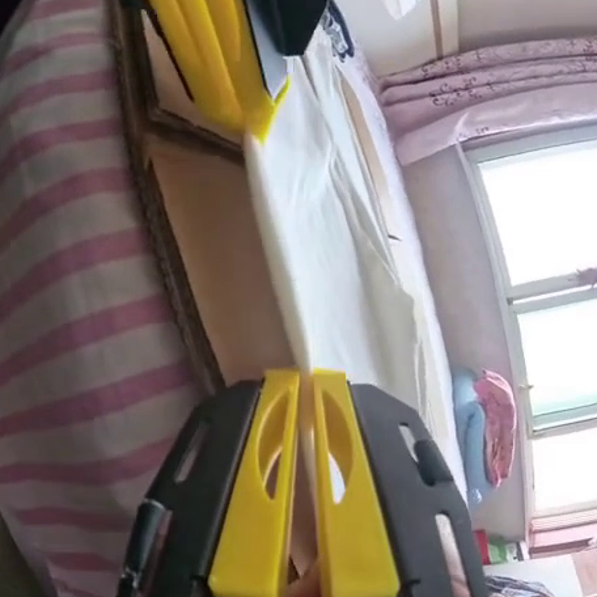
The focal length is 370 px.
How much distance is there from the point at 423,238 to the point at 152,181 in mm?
2487

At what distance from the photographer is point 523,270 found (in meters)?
2.546

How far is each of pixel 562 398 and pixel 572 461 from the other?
59.4cm

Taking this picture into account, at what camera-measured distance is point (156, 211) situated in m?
0.223

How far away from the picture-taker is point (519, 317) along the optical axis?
2.540 meters

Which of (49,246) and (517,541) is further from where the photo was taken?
(517,541)

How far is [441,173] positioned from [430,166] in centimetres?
9.2

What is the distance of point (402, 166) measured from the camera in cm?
247.7

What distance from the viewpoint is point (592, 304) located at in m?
2.369

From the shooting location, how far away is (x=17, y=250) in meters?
0.220

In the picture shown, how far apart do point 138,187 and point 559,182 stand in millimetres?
3181

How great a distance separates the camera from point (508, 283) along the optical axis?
250.0cm

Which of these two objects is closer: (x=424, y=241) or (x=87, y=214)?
(x=87, y=214)

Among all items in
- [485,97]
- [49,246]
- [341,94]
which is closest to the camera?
[49,246]

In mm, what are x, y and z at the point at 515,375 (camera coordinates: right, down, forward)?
(1573, 489, 2367)

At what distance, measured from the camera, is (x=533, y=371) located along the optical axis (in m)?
2.515

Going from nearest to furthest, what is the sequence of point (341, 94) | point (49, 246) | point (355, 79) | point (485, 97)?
point (49, 246)
point (341, 94)
point (355, 79)
point (485, 97)

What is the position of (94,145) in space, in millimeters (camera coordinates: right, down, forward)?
(-132, -107, 220)

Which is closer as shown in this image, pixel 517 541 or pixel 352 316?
pixel 352 316

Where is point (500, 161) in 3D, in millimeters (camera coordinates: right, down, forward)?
(1522, -1118, 2571)

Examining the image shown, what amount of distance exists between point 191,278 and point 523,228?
2.964 m

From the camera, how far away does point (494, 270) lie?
2.388 metres

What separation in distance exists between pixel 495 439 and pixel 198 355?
2237 millimetres
